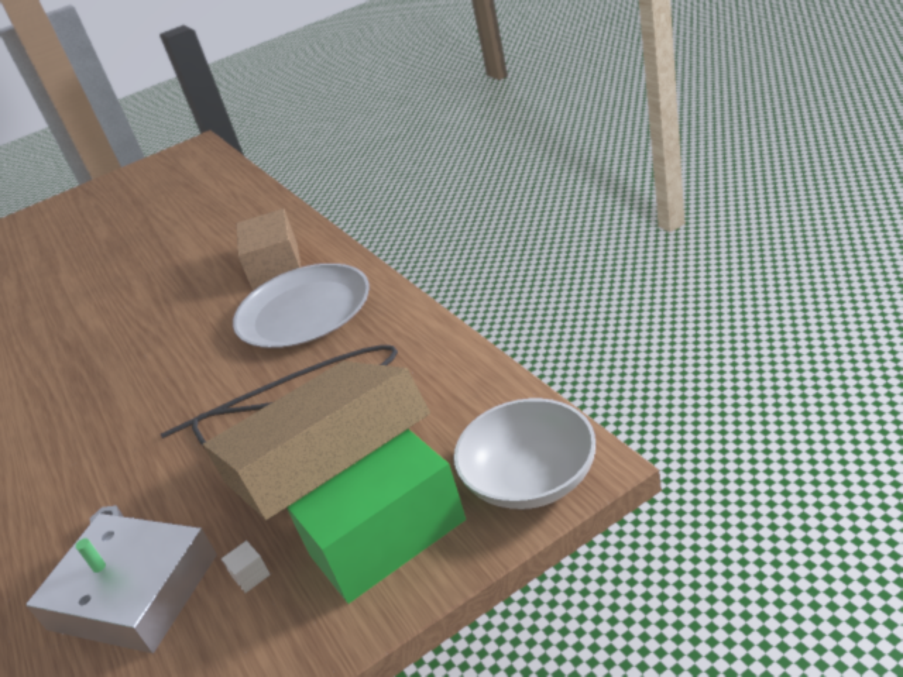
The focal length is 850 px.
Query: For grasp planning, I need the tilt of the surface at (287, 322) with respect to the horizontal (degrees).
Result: 0 degrees
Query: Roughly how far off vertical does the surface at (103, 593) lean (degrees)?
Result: 90 degrees
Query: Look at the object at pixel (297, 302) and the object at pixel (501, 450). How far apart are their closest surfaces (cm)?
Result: 26 centimeters
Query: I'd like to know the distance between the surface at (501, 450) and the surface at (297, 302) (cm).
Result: 39 centimeters
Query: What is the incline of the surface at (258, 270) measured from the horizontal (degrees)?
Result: 90 degrees
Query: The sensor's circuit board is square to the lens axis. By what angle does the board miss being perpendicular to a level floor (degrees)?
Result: 36 degrees
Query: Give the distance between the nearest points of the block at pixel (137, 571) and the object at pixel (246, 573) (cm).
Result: 3 centimeters
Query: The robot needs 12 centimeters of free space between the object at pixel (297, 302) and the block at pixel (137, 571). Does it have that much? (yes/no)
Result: yes
